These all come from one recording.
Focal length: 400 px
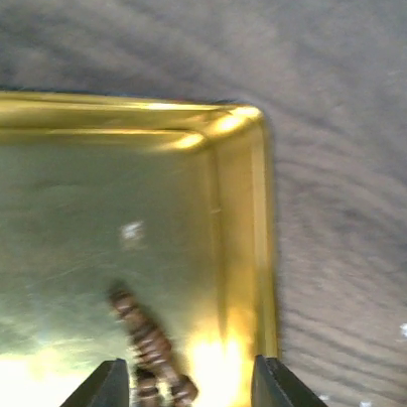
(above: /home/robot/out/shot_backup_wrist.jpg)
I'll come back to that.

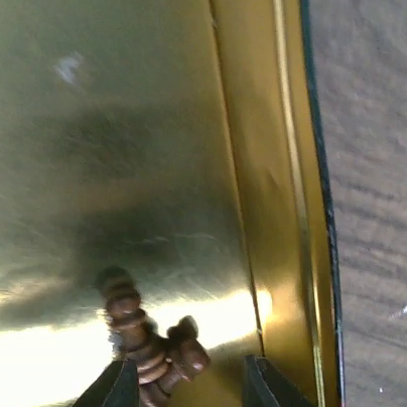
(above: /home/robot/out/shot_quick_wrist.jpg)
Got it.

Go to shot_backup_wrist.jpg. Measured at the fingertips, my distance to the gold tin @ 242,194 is 9.3 cm.
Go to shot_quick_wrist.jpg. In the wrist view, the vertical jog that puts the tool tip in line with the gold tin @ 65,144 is 4.8 cm up.
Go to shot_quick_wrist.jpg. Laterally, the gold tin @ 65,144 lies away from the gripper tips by 3.6 cm left.
